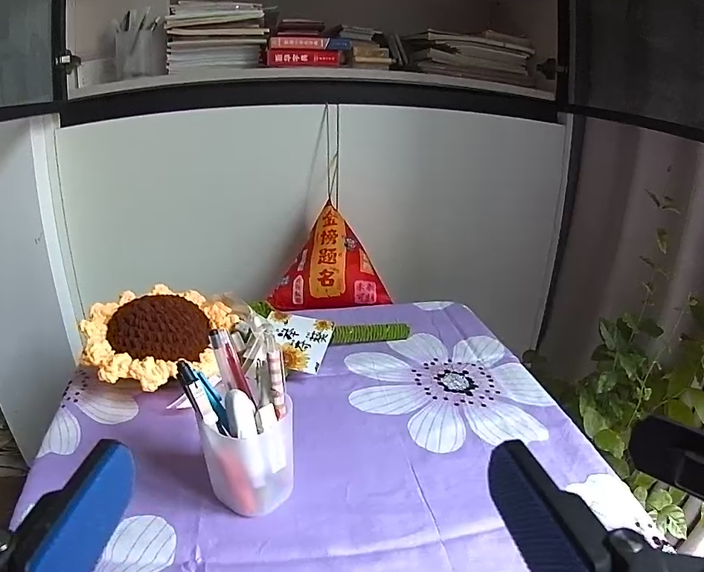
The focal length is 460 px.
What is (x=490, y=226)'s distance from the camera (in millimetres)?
948

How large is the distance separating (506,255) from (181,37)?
0.809 metres

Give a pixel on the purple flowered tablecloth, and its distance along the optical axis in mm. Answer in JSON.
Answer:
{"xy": [374, 561], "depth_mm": 304}

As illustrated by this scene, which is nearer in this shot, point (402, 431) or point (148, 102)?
point (402, 431)

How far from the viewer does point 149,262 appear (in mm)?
800

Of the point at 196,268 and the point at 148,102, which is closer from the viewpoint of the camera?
the point at 148,102

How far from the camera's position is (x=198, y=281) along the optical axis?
83.8 cm

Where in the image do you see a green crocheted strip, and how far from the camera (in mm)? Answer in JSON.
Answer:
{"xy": [374, 332], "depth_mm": 612}

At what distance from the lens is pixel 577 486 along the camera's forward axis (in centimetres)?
37.2

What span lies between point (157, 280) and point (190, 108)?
12.92 inches

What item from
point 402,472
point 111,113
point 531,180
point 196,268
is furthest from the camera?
point 531,180

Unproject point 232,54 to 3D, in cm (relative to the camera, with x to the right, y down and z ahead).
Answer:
(-21.1, -43.1, 74.6)

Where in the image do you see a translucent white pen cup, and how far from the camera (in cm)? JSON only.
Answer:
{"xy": [249, 465], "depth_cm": 31.5}

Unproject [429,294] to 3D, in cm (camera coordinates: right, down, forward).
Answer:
(16.6, 1.7, 97.5)

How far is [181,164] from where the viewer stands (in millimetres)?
748

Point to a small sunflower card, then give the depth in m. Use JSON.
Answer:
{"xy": [306, 342], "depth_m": 0.557}

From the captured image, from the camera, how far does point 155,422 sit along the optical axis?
43.7 centimetres

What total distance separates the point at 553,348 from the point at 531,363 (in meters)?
0.320

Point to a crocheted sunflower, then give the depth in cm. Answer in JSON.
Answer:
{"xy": [155, 338], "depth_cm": 47.7}

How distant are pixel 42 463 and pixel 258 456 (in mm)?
249

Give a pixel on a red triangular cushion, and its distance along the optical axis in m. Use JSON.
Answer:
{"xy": [330, 271], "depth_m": 0.747}

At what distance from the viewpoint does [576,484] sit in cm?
37.6

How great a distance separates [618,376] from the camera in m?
0.643
